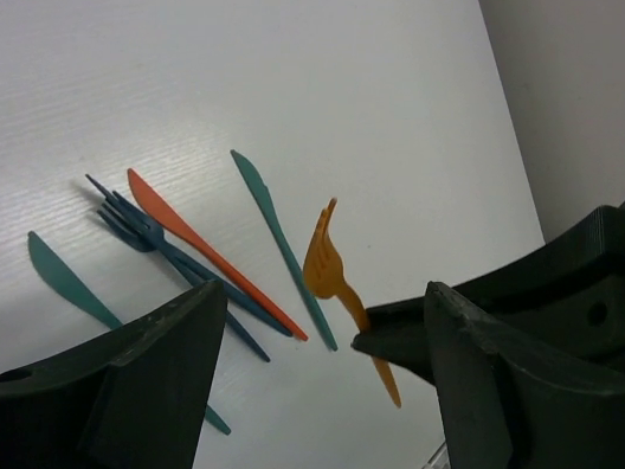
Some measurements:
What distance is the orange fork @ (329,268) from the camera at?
18.5 cm.
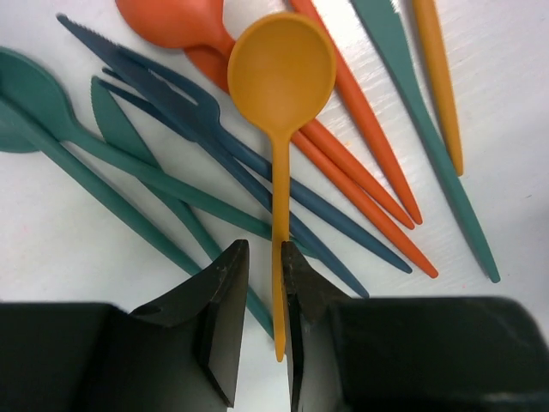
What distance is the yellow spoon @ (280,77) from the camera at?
12.8 cm.
